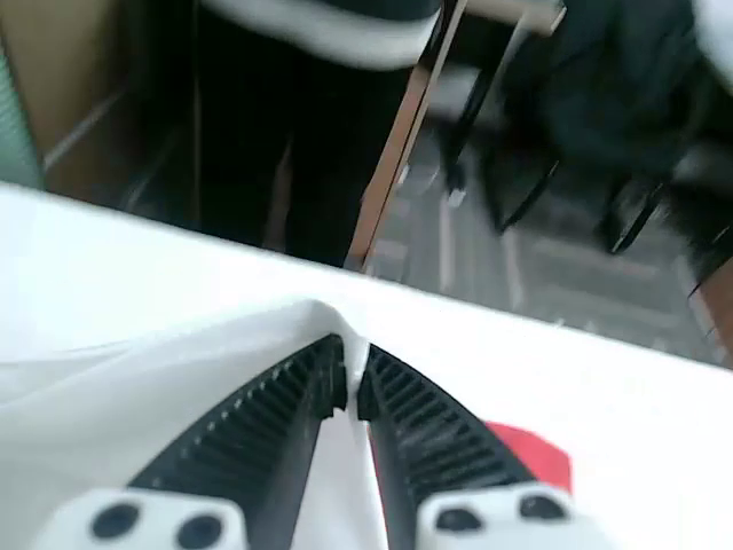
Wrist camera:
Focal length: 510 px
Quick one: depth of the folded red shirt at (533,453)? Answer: 410 mm
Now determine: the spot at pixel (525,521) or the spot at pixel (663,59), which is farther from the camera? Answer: the spot at pixel (663,59)
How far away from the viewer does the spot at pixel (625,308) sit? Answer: 1658 mm
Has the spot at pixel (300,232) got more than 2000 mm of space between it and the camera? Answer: no
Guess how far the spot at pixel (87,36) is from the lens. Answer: 1297 mm
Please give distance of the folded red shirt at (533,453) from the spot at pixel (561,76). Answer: 1609 mm
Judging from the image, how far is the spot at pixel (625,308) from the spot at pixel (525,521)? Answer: 1764 mm
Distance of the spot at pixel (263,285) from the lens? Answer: 496 mm
